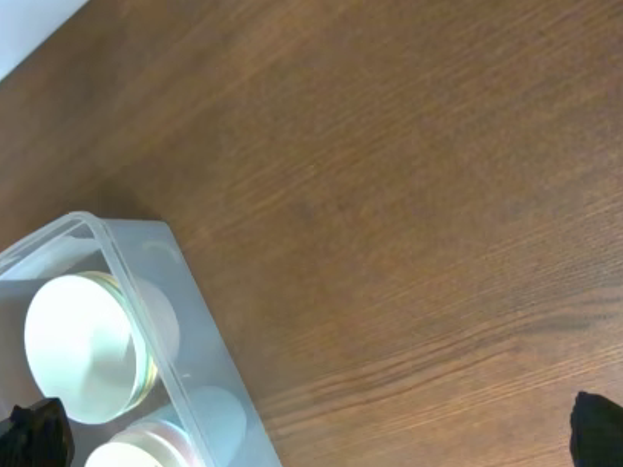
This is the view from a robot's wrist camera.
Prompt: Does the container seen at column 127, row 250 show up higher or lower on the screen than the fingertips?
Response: higher

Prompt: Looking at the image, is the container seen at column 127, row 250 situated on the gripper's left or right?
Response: left

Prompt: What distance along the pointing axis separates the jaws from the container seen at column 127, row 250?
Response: roughly 254mm

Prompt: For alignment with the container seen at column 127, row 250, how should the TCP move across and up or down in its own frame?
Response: left 134mm / down 84mm

